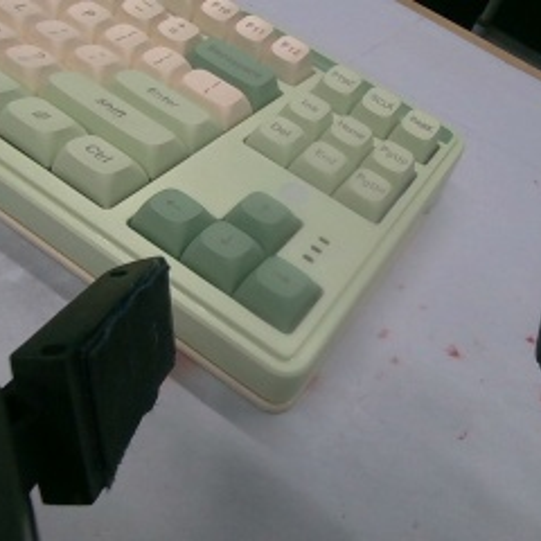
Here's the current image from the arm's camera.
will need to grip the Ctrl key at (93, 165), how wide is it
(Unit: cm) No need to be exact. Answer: 2 cm
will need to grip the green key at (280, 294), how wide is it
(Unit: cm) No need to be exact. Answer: 2 cm
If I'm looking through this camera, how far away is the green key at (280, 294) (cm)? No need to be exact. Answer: 13 cm
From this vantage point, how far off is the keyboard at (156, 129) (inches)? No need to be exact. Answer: 6 in
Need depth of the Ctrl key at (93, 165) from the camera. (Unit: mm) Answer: 142 mm
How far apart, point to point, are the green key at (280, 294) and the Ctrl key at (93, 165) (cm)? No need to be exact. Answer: 7 cm
